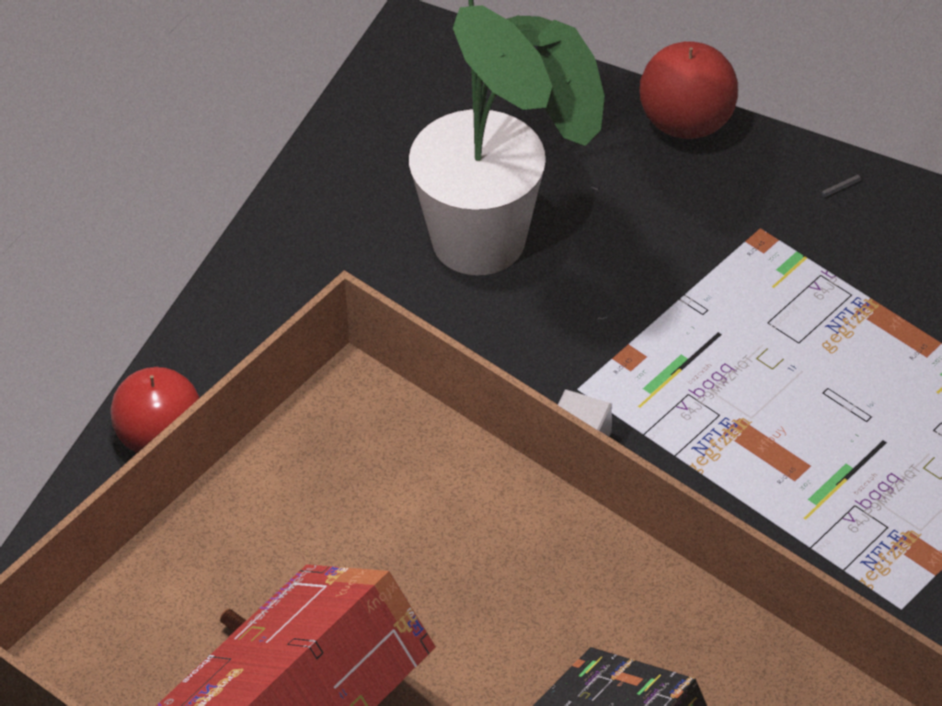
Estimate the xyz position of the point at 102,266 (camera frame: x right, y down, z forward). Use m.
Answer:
(-0.377, -0.089, 3.682)

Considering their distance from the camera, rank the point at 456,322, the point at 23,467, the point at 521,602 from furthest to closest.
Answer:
the point at 23,467 → the point at 456,322 → the point at 521,602

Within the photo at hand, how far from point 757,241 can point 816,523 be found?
269 mm

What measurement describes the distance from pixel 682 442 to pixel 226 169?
127.6cm

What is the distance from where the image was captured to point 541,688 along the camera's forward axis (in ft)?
8.022

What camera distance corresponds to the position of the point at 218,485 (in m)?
2.562

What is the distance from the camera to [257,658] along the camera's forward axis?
236.1 cm

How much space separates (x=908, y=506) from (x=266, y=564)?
45.5cm

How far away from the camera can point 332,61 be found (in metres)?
3.866

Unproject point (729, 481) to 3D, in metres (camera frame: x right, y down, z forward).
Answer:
(0.184, 0.091, 2.561)

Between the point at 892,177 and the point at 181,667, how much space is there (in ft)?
2.262

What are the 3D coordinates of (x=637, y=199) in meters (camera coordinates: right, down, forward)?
(0.127, -0.117, 2.737)

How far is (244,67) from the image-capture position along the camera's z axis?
3.862 meters

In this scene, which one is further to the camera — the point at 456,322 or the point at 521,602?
the point at 456,322

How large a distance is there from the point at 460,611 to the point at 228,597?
0.162 metres

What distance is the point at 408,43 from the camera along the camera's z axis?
2.848m

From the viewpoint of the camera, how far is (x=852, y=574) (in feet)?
8.225

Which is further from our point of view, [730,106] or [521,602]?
[730,106]

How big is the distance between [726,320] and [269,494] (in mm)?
369

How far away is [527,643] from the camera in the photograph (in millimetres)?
2469

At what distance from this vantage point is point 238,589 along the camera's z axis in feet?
8.210

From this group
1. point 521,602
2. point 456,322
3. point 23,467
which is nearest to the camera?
point 521,602
